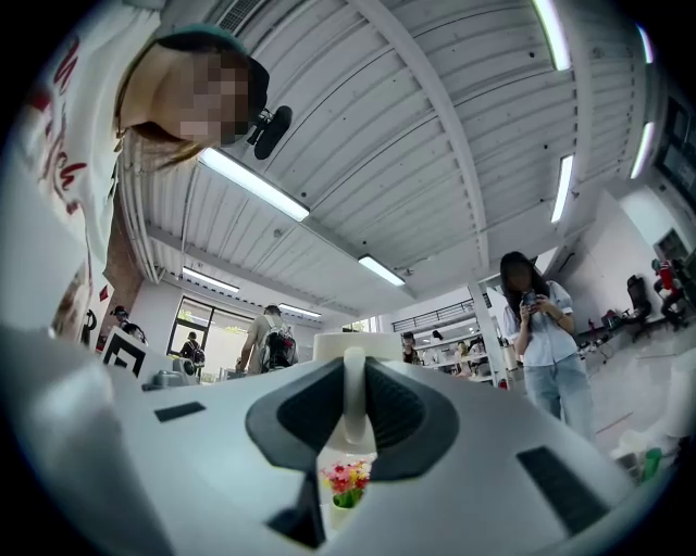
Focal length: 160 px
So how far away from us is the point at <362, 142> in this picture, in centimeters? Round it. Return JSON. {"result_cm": 136}
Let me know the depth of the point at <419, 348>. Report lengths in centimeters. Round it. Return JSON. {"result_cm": 331}
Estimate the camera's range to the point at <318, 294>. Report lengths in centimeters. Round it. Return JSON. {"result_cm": 419}
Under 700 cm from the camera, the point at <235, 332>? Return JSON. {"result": true}
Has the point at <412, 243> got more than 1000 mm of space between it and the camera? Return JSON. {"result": true}
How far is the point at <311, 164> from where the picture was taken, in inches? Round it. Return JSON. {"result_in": 60}
